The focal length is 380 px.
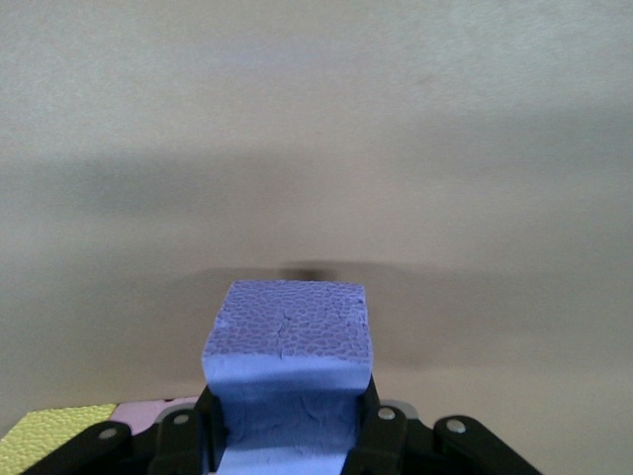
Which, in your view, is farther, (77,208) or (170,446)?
(77,208)

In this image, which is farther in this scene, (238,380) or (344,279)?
(344,279)

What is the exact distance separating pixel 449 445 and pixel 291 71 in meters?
0.163

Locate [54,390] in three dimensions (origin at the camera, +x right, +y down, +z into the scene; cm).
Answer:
(-16.9, 9.7, 24.3)

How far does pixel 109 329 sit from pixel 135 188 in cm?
9.0

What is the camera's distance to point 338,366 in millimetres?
126

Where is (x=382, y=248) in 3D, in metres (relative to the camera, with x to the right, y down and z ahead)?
(0.034, 0.005, 0.207)

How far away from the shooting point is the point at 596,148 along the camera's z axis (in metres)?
0.189

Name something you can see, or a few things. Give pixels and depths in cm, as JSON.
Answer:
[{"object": "purple foam cube", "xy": [288, 342], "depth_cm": 13.1}]

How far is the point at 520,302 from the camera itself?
216mm

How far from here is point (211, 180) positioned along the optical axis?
197mm

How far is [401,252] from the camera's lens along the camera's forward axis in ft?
0.682

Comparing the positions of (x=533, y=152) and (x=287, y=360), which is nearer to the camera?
(x=287, y=360)

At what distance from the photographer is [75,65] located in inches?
7.12

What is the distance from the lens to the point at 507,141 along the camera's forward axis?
0.188 meters

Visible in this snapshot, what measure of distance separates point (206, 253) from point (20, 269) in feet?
0.356

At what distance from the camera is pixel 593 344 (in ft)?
0.733

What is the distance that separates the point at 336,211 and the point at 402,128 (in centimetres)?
5.3
